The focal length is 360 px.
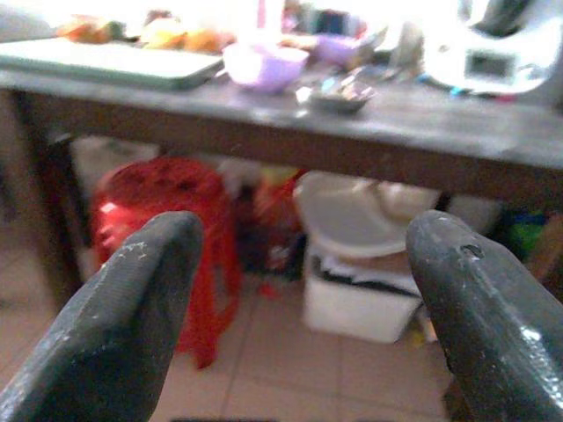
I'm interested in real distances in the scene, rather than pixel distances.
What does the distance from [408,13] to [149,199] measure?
862 millimetres

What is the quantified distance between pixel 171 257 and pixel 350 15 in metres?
1.170

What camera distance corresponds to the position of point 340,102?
53.7 cm

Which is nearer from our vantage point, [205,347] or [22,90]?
[22,90]

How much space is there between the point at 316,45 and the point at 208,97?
449 millimetres

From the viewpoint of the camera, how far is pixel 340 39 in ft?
3.303

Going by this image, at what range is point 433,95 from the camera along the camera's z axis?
0.768 meters

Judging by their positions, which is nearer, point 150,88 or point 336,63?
point 150,88

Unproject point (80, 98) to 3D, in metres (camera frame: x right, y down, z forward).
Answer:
(-0.319, -0.176, 0.548)

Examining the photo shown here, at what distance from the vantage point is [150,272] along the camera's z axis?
0.221 feet

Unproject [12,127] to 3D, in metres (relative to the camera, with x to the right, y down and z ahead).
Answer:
(-0.486, -0.150, 0.629)

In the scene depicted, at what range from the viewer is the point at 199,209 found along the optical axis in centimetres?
79.3

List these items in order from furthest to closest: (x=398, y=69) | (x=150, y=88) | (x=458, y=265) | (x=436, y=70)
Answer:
(x=398, y=69)
(x=436, y=70)
(x=150, y=88)
(x=458, y=265)

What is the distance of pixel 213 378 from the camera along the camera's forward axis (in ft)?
3.091

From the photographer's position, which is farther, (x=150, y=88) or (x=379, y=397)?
(x=379, y=397)

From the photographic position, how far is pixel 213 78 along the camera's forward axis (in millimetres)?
647

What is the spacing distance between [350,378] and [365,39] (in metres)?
0.969

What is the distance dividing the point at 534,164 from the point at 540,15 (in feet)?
1.835

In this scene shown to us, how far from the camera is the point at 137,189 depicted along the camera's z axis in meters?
0.814

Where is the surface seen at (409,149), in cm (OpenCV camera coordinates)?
(18.7, -9.5, 53.6)

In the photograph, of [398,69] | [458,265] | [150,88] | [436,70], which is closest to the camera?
[458,265]

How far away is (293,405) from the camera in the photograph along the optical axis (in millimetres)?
902

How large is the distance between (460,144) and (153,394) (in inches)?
20.77
